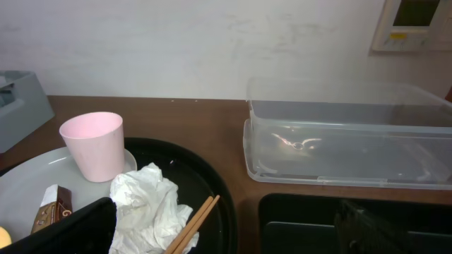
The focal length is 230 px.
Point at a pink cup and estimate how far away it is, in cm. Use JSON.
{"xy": [101, 140], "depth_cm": 29.1}
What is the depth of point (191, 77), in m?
0.604
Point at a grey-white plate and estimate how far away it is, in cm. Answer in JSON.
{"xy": [51, 169], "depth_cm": 35.4}
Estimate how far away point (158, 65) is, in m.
0.592
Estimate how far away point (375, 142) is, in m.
0.306
